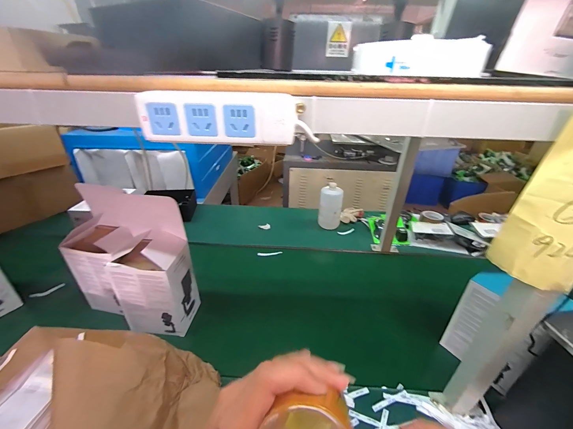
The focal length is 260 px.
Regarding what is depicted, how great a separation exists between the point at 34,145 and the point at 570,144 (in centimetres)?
155.7

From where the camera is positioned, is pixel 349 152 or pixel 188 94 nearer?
pixel 188 94

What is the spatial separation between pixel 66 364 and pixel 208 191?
1.372 m

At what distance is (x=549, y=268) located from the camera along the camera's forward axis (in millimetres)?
347

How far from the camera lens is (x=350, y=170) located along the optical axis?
217.6cm

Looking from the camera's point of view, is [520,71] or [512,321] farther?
[512,321]

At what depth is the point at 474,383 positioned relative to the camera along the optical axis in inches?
20.07

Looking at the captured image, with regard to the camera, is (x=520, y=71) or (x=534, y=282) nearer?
(x=520, y=71)

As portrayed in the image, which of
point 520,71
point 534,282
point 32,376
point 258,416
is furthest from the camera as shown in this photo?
point 32,376

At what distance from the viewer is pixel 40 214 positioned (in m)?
1.344

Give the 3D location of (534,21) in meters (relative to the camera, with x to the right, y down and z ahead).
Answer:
(0.271, -0.210, 0.283)

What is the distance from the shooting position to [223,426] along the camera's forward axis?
17.1 centimetres

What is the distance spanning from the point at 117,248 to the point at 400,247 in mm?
973

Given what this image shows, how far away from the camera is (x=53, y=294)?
2.699ft

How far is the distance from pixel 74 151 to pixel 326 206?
5.107 ft

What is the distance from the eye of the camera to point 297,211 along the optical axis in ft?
4.078

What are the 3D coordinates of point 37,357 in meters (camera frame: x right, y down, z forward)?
(-0.513, 0.295, 0.534)

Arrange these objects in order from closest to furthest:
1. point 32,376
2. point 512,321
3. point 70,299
point 512,321
point 32,376
point 70,299

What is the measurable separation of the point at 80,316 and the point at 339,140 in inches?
75.65

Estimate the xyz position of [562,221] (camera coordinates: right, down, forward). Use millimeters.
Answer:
(336, 8, 315)

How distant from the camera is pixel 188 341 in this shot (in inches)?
31.01

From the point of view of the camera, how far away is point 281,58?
16.26 inches

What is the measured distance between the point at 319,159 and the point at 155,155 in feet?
4.115
